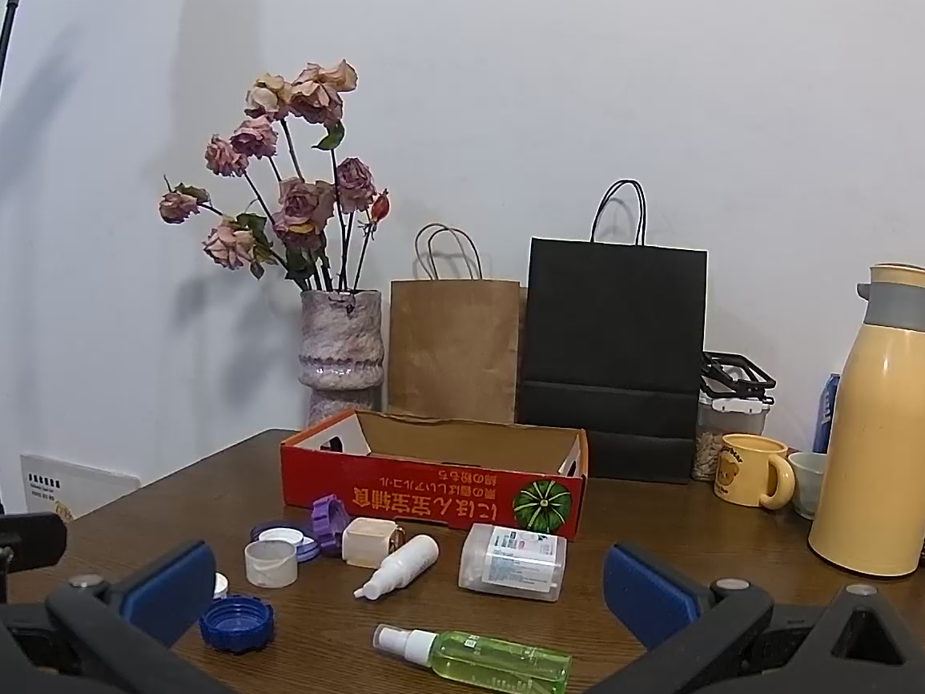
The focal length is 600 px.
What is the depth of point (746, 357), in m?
0.843
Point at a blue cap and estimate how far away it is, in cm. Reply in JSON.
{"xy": [234, 623], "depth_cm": 39.0}
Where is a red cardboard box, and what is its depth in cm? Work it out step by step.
Pixel: (399, 468)
Edge pixels: (281, 458), (584, 484)
Size in the image = sqrt((584 - 281)^2 + (484 - 458)^2) = 304 px
Real size: about 32.8 cm
Depth = focal length * real size / size in the image = 600 * 32.8 / 304 = 64.7 cm
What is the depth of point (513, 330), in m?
0.877
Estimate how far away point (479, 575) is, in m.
0.469
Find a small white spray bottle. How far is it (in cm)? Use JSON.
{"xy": [403, 566], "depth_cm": 48.0}
